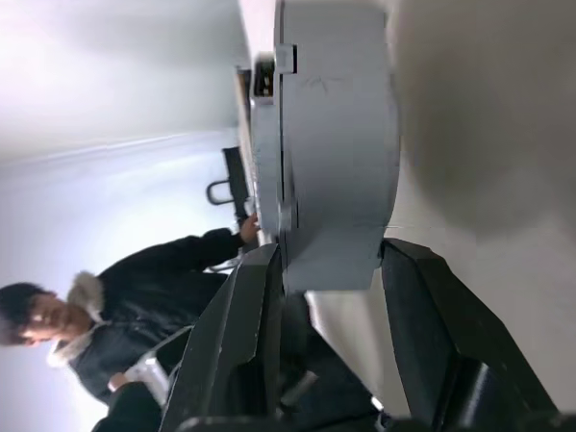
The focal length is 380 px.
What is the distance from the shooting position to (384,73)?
0.288ft

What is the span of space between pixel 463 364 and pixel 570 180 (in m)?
0.061

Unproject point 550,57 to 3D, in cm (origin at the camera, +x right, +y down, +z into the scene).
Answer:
(6.5, -3.9, 9.3)

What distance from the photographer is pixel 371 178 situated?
3.43 inches

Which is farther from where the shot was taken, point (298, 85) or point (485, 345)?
point (298, 85)

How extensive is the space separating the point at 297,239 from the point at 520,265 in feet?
0.231

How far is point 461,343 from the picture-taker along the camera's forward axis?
0.063 m

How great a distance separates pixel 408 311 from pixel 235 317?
0.039m

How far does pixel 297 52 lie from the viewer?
8.9 cm

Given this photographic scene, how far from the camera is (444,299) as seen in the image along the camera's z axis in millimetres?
71

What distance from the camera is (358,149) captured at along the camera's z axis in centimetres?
8.5

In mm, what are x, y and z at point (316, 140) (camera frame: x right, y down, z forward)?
(6, -17, 84)

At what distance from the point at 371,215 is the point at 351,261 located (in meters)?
0.015

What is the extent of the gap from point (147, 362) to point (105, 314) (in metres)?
0.876

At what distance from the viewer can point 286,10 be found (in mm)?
93

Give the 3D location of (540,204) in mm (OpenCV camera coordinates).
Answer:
(69, -3, 101)

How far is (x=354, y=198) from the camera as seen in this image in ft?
0.291

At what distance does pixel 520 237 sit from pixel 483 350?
6.3 centimetres

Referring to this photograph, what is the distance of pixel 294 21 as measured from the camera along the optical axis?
3.60 inches

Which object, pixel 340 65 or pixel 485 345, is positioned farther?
pixel 340 65

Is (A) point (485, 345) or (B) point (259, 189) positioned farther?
(B) point (259, 189)
